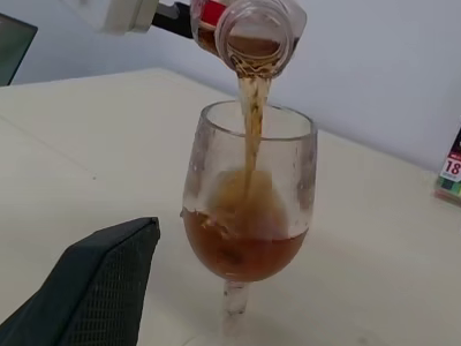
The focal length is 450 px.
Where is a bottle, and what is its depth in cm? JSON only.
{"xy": [247, 22], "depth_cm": 21.5}
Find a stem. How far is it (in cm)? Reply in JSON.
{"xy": [234, 290], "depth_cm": 25.5}
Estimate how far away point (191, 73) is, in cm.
83.4
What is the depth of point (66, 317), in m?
0.062
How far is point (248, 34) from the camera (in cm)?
21.8
